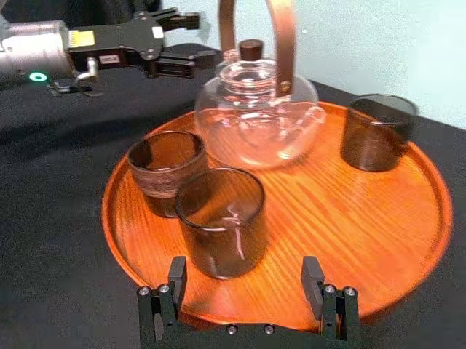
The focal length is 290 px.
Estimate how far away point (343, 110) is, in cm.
38.8
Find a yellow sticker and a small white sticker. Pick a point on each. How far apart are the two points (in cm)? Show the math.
Yellow sticker: at (80, 39), depth ≈ 29.8 cm
Small white sticker: at (111, 58), depth ≈ 30.4 cm
Gap across the image ≈ 3.4 cm
Depth gap = 30.4 − 29.8 = 0.6 cm
Straight-line distance = √(gap across the image² + depth gap²) = √(3.4² + 0.6²) = 3.5 cm
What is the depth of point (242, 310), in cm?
19.9
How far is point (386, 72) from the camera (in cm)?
41.9
